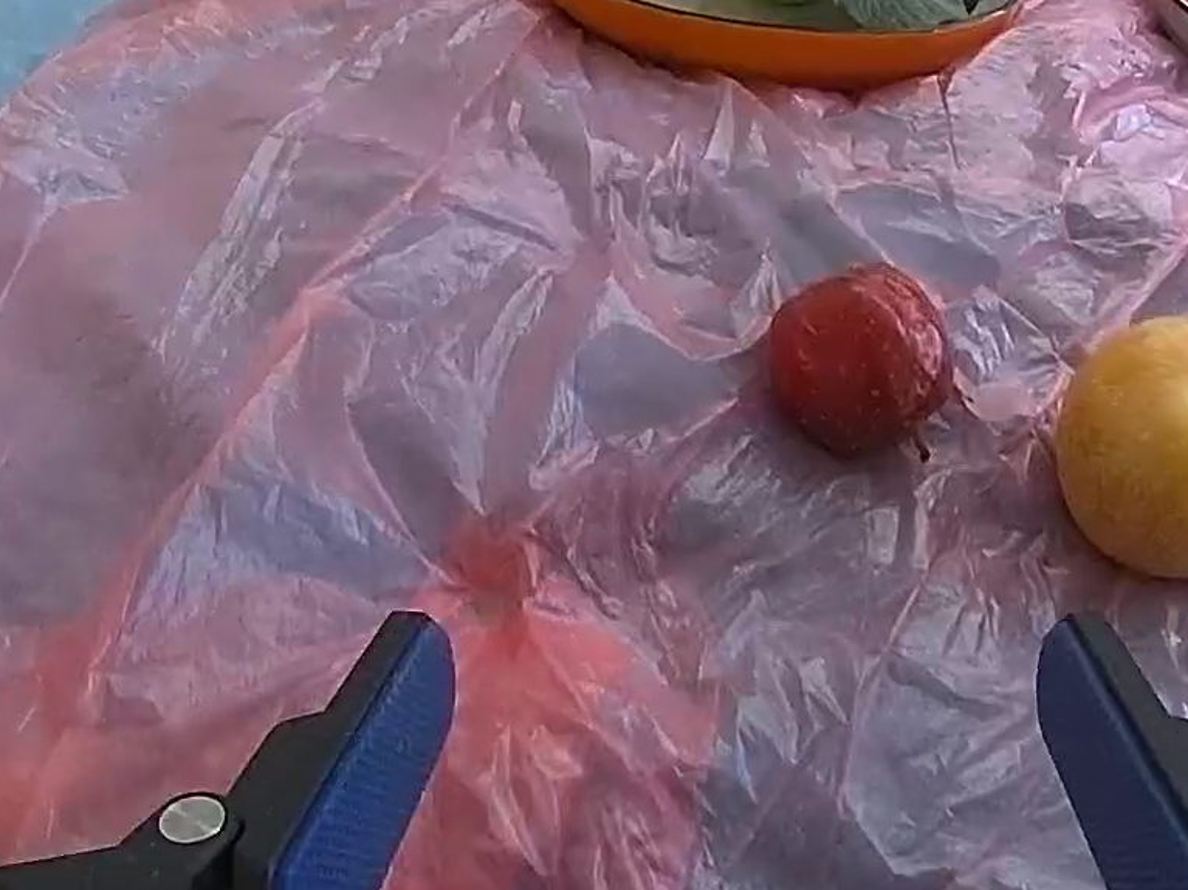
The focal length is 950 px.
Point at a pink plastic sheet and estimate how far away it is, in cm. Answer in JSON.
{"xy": [425, 339], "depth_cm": 17.1}
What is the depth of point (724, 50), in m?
0.26
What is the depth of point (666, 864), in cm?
12.1
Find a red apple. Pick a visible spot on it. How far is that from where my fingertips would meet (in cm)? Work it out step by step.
Where the fingertips would meet: pixel (736, 624), depth ≈ 13.1 cm
Red apple: pixel (861, 358), depth ≈ 17.3 cm
Forward = object depth − fingertip depth = 17.3 − 13.1 = 4.2 cm
Right of the fingertips ≈ 2.3 cm
Down from the fingertips ≈ -3.8 cm
Straight-line distance = √(forward² + right² + down²) = √(4.2² + 2.3² + (-3.8)²) = 6.1 cm
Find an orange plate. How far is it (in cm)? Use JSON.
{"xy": [734, 45], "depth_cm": 25.5}
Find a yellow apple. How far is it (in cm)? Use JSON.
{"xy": [1176, 448], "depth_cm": 15.8}
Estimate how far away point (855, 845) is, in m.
0.13
